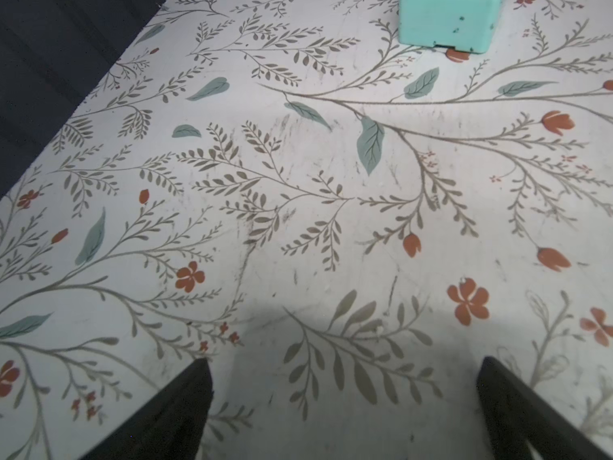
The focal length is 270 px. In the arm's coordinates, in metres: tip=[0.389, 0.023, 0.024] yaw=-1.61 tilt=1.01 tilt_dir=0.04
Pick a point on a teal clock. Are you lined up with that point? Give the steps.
Teal clock: pixel (449, 11)
Going straight down, the gripper lands at: (346, 372)
Error right in the picture ~ 0.067 m
Error up in the picture ~ 0.176 m
Picture right, in the arm's axes = (cos(yaw), sin(yaw)) = (cos(-1.61), sin(-1.61)) = (-0.039, -0.999)
Picture up, in the arm's axes = (-sin(yaw), cos(yaw)) = (0.999, -0.039)
Move = error right * picture right + error up * picture up = 0.067 * (-0.039, -0.999) + 0.176 * (0.999, -0.039) = (0.173, -0.074) m
New position = tip + move = (0.389, 0.023) + (0.173, -0.074) = (0.562, -0.051) m
Distance to move = sqrt(0.173**2 + (-0.074)**2) = 0.188 m
Lined up (within 0.02 m)? 0.188 >= 0.02, so no
